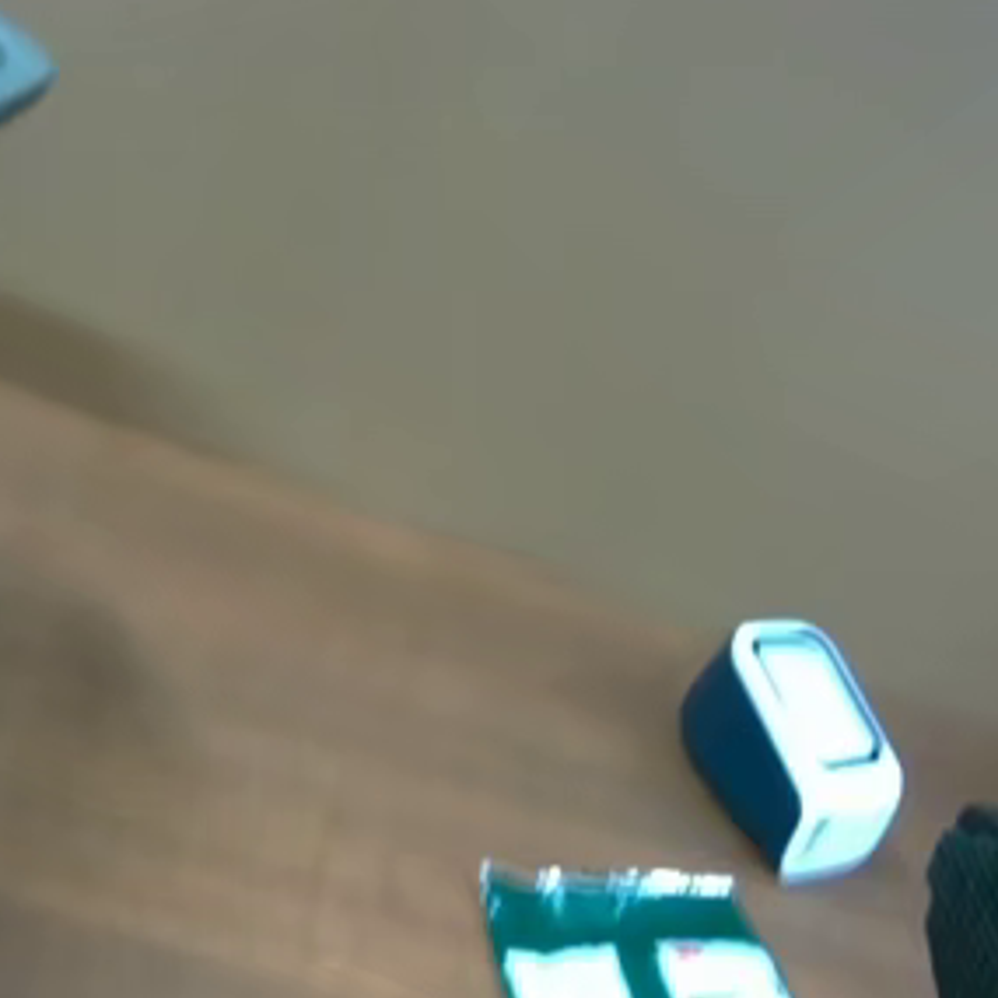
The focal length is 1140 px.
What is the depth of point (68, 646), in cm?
57.8
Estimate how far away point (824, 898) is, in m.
0.62
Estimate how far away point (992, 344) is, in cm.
70.5
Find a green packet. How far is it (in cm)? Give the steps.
Pixel: (646, 992)
Opposite edges: (502, 983), (782, 983)
Size in pixels = 782 - 502 = 280 px
True size ≈ 12.8 cm
Distance = focal length × true size / size in pixels = 1140 × 12.8 / 280 = 52.1 cm
